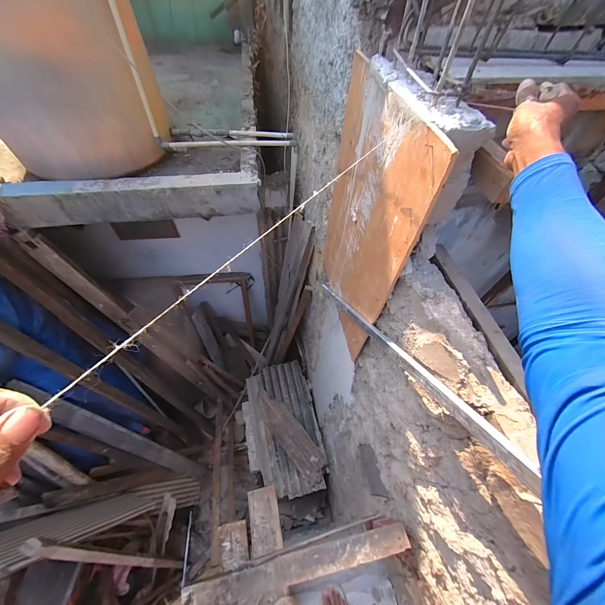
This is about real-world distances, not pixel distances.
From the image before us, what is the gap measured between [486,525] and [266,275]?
8.019ft

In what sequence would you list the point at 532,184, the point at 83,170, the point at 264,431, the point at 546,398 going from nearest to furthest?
1. the point at 546,398
2. the point at 532,184
3. the point at 83,170
4. the point at 264,431

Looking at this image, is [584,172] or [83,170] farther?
[83,170]

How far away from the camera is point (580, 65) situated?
23.54 inches

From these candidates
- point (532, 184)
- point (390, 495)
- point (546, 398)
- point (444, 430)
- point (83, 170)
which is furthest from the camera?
point (83, 170)

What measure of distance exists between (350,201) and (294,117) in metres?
1.352

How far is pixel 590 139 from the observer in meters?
0.922

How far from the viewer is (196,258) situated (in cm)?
242.2

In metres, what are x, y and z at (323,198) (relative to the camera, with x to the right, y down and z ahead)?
(0.116, -0.563, 1.417)

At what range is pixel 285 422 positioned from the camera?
2422mm

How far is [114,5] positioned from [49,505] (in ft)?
8.781

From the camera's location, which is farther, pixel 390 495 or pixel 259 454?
pixel 259 454

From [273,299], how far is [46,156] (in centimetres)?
204.1

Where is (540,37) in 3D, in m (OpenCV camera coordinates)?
(0.609, -0.679, 0.667)

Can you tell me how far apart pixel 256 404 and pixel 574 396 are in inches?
104.02

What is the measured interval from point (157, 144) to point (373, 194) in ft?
4.301

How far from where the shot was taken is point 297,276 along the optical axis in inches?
76.01

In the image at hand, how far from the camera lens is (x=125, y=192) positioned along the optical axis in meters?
1.246

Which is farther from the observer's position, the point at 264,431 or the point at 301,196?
the point at 264,431

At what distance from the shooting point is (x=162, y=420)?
2361mm

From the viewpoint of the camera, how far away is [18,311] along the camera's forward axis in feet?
4.461

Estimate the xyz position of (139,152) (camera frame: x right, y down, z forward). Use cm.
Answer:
(-85.8, -78.8, 136.8)

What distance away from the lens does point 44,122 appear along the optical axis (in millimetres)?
1133
